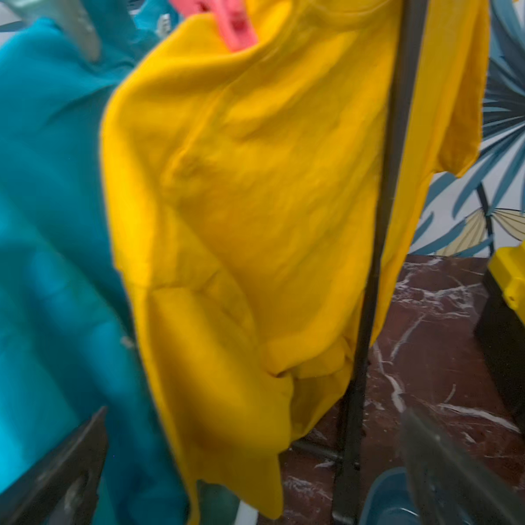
(1) Would moving the gripper 5 in in its pointing direction leave it still before the red-pink clothespin? Yes or no?
Solution: no
(2) gap between jaw tips and the yellow t-shirt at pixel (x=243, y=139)? A rough figure will do.
Solution: Right now, the yellow t-shirt is 4 in from the gripper tips.
(3) sideways + vertical offset from gripper axis to the red-pink clothespin
A rough figure will do.
Solution: The gripper is lined up with the red-pink clothespin once it moves 0 in left and 4 in up.
